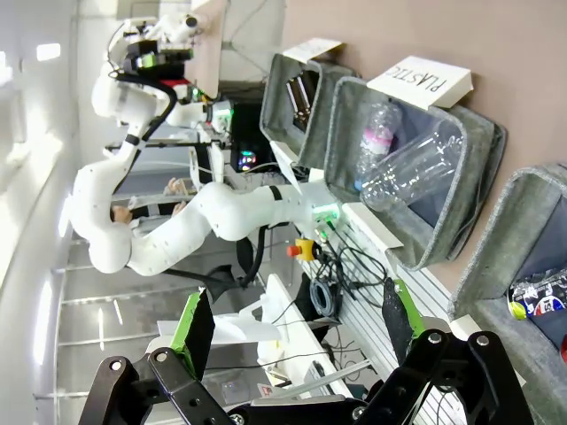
Comparing point (x=89, y=148) and point (x=547, y=185), the smaller distance from the camera belongs to point (x=547, y=185).
Comparing point (x=111, y=334) and point (x=311, y=292), the smaller distance from the camera belongs to point (x=311, y=292).
Comparing point (x=88, y=230) and point (x=33, y=261), the smaller distance from the camera belongs to point (x=88, y=230).
The camera sees point (x=58, y=308) at a depth of 8.9 ft.
The real-world distance between point (x=88, y=230) and point (x=111, y=334) is approximately 8.8 ft.
